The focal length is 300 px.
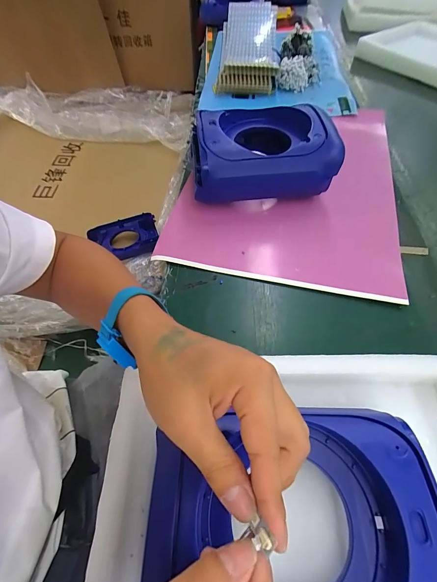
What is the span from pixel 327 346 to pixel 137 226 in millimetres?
807

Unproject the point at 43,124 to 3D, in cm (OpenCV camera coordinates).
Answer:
(-87.8, -83.6, 148.9)

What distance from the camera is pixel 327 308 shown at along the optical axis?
1.313ft

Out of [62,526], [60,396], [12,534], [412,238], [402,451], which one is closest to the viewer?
[402,451]

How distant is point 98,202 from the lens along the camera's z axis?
6.070 ft

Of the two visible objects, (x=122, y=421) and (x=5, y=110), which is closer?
(x=122, y=421)

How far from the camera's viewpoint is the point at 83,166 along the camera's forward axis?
160.5cm

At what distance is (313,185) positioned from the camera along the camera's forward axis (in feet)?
1.58

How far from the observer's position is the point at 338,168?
1.549 feet

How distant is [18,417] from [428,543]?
1.231 ft

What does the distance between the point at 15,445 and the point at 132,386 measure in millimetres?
139

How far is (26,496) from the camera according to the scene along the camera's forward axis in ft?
0.98

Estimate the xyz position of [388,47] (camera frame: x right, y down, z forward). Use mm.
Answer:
(596, -852, 1037)

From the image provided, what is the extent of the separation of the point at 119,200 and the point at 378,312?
5.710 feet

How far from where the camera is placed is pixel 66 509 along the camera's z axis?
0.34m

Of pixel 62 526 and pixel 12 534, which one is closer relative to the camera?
pixel 12 534

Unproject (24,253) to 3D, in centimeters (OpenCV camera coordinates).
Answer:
(-19.0, -3.7, 29.1)

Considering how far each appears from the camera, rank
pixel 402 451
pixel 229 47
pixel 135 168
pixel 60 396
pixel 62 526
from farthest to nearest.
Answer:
pixel 135 168
pixel 229 47
pixel 60 396
pixel 62 526
pixel 402 451

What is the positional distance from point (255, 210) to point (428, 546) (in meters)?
0.46

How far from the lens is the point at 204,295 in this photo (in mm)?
415

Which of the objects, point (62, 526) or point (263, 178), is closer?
point (62, 526)

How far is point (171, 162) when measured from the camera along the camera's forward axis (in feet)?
4.68

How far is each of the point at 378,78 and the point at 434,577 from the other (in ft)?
3.79
